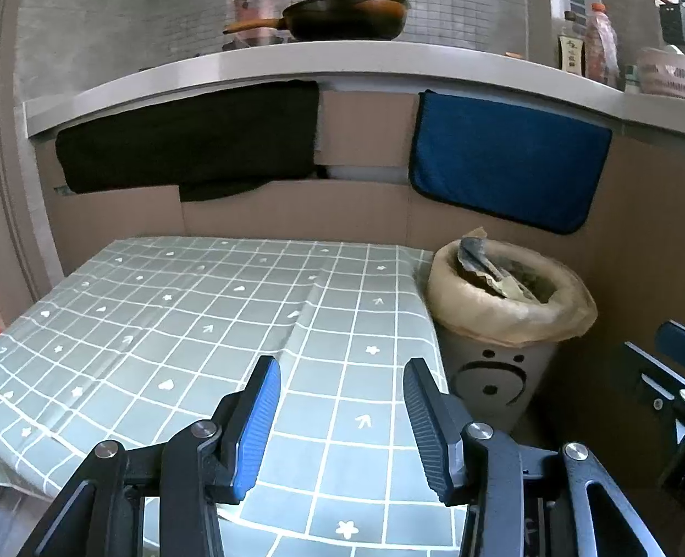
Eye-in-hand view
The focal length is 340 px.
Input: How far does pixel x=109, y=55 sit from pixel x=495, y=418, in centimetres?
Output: 142.9 cm
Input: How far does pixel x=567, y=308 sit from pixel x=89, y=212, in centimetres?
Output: 98.2 cm
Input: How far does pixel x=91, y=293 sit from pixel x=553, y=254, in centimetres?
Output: 82.0 cm
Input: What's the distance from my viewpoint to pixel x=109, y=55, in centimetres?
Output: 73.9 cm
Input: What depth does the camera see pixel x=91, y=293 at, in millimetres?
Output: 422 mm
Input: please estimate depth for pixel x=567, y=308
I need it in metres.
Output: 0.390 m
